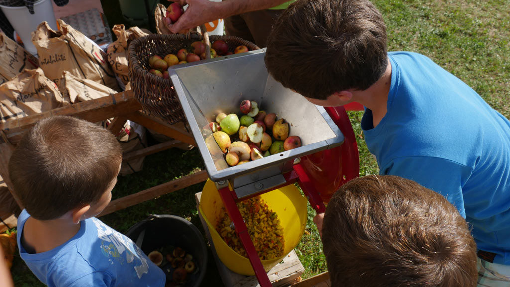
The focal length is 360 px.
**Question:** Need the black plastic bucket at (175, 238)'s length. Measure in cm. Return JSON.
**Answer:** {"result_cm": 31}

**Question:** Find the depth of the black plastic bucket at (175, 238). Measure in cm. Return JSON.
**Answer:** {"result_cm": 146}

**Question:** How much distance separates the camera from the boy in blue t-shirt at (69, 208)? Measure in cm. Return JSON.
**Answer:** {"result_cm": 87}

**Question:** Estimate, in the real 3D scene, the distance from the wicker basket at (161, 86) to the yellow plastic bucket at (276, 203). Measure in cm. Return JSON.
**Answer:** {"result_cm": 67}

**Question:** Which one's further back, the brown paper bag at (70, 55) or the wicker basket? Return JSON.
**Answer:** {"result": "brown paper bag"}

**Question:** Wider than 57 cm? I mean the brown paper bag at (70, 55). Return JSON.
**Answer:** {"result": false}

